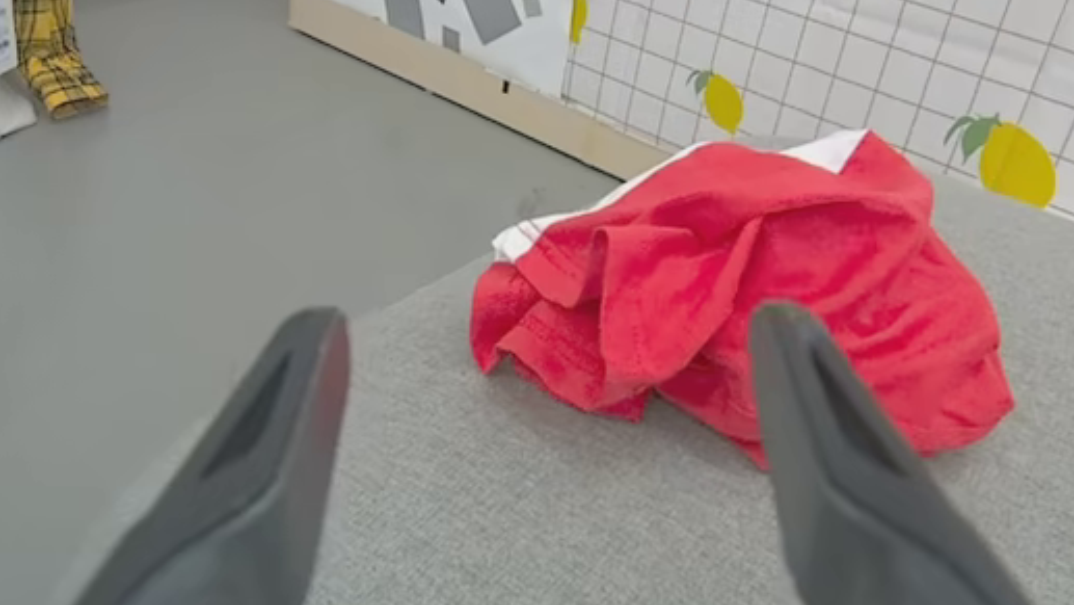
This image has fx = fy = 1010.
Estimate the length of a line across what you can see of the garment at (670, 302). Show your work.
Actual span ≈ 17.9 cm
Edges: (473, 312), (979, 288)
Apparent span = √((979 − 473)² + (312 − 288)²) = 507 px
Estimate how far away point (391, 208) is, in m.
1.240
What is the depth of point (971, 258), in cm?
49.0
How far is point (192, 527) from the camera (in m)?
0.079
